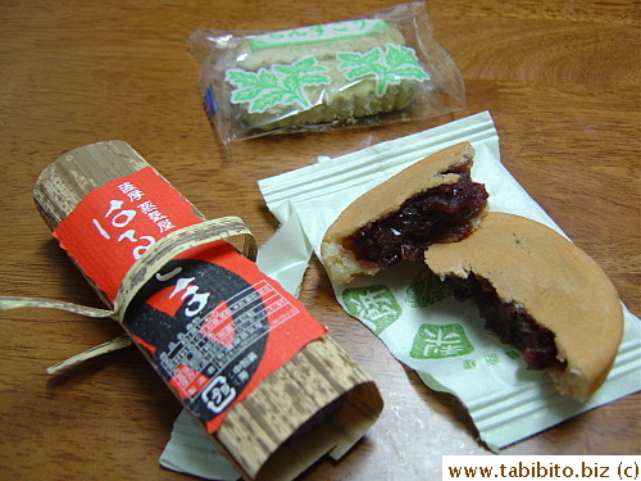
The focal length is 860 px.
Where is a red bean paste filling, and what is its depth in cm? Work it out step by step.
Position in the image: (422, 221)
Endpoints: (357, 258), (483, 187)
Apparent span = √((483 - 357)² + (258 - 187)²) = 145 px
Real span ≈ 4.4 cm
Depth = focal length · real span / apparent span = 860 · 4.4 / 145 = 26.1 cm
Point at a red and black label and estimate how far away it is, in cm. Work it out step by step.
Position in the image: (187, 296)
Endpoints: (90, 194), (264, 376)
Apparent span = √((264 - 90)² + (376 - 194)²) = 252 px
Real span ≈ 6.9 cm
Depth = focal length · real span / apparent span = 860 · 6.9 / 252 = 23.5 cm
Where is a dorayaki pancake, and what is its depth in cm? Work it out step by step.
Position in the image: (537, 296)
Endpoints: (468, 237), (612, 363)
Apparent span = √((612 - 468)² + (363 - 237)²) = 191 px
Real span ≈ 5.4 cm
Depth = focal length · real span / apparent span = 860 · 5.4 / 191 = 24.3 cm
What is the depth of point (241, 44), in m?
0.344
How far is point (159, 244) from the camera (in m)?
0.240
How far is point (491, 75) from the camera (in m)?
0.335
